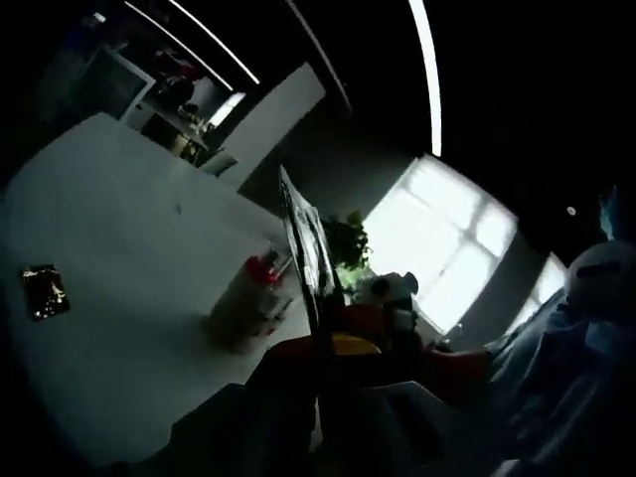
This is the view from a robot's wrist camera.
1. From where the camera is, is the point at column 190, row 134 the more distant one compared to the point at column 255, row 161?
nope
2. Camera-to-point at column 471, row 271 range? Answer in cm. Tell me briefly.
Depth: 201 cm.
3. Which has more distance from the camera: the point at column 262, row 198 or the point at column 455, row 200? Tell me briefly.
My answer is the point at column 262, row 198.
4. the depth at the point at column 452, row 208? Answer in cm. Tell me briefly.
Estimated at 232 cm.
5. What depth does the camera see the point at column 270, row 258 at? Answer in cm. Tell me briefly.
Its depth is about 26 cm.
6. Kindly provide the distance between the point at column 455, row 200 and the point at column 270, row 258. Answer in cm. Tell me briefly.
Looks like 280 cm.
